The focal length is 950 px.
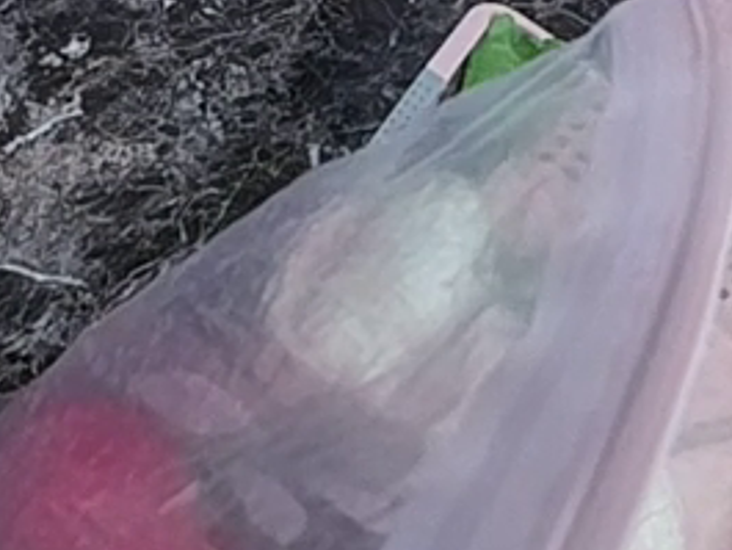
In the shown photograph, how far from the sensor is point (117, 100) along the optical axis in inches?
17.05

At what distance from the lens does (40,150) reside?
1.337 ft

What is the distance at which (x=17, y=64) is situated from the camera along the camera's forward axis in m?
0.423

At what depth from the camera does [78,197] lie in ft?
1.328

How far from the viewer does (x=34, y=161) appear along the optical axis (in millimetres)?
405

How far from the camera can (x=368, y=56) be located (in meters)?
0.498

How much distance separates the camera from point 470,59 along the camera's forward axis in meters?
0.414
